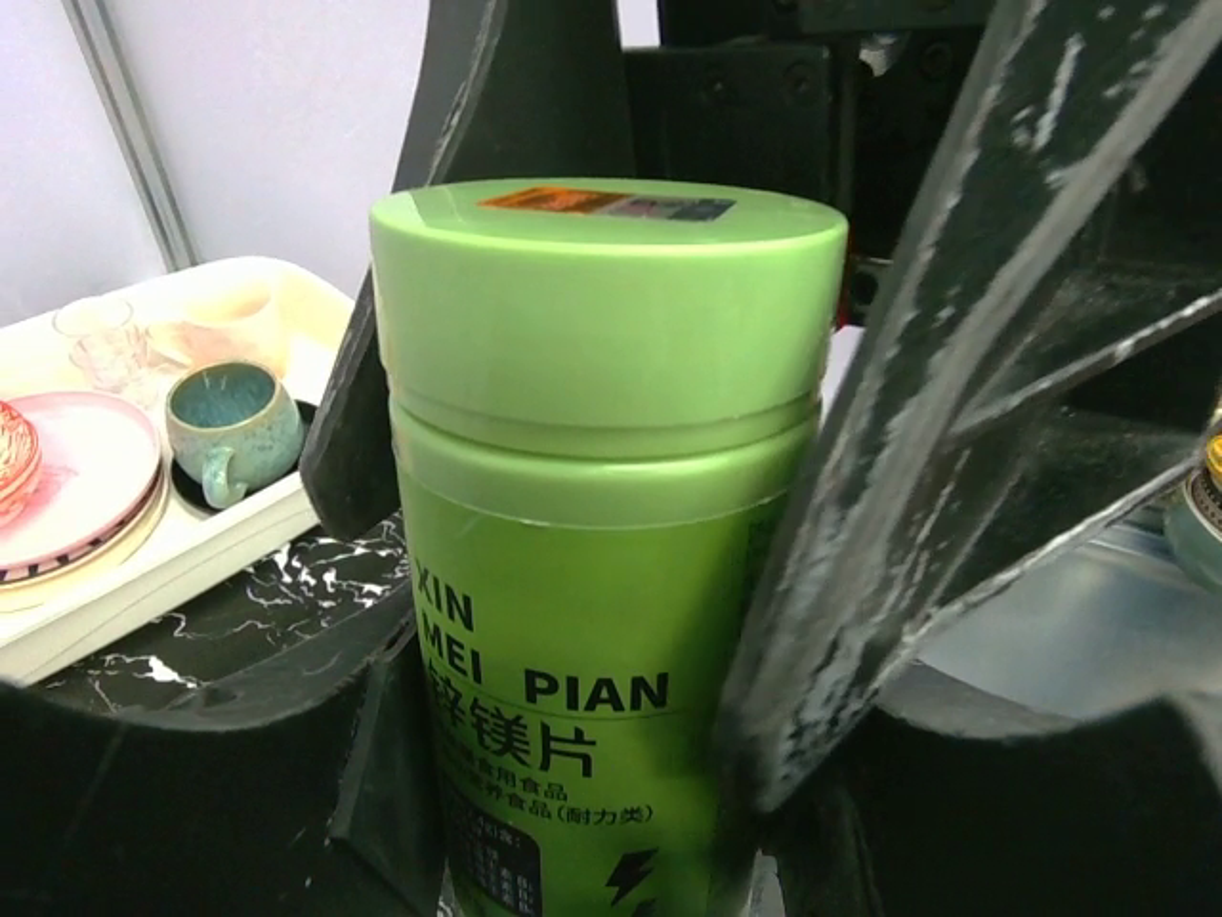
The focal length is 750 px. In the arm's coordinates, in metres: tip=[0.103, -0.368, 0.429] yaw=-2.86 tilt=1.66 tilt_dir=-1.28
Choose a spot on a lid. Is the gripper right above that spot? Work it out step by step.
Lid: pixel (566, 316)
Going straight down, the gripper lands at: (604, 562)
Offset right in the picture ≈ -0.009 m
Offset up in the picture ≈ -0.040 m (measured in the arm's xy plane; from this camera angle, the point appears above the landing spot)
Picture right, in the arm's axes = (cos(yaw), sin(yaw)) = (cos(-2.86), sin(-2.86)) = (-0.961, -0.278)
Picture up, in the arm's axes = (-sin(yaw), cos(yaw)) = (0.278, -0.961)
Move = offset right · picture right + offset up · picture up = -0.009 · (-0.961, -0.278) + (-0.040) · (0.278, -0.961) = (-0.002, 0.041) m
New position = tip + move = (0.103, -0.368) + (-0.002, 0.041) = (0.101, -0.327) m
Length of the move = √((-0.002)² + 0.041²) = 0.041 m
Lined up (within 0.02 m)? 0.041 ≥ 0.02, so no
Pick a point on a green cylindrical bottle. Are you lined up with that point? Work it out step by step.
Green cylindrical bottle: pixel (604, 344)
Going straight down, the gripper lands at: (604, 562)
Offset right in the picture ≈ -0.007 m
Offset up in the picture ≈ -0.041 m (measured in the arm's xy plane; from this camera angle, the point appears above the landing spot)
Picture right, in the arm's axes = (cos(yaw), sin(yaw)) = (cos(-2.86), sin(-2.86)) = (-0.961, -0.278)
Picture up, in the arm's axes = (-sin(yaw), cos(yaw)) = (0.278, -0.961)
Move = offset right · picture right + offset up · picture up = -0.007 · (-0.961, -0.278) + (-0.041) · (0.278, -0.961) = (-0.005, 0.041) m
New position = tip + move = (0.103, -0.368) + (-0.005, 0.041) = (0.098, -0.327) m
Length of the move = √((-0.005)² + 0.041²) = 0.041 m
Lined up (within 0.02 m)? 0.041 ≥ 0.02, so no
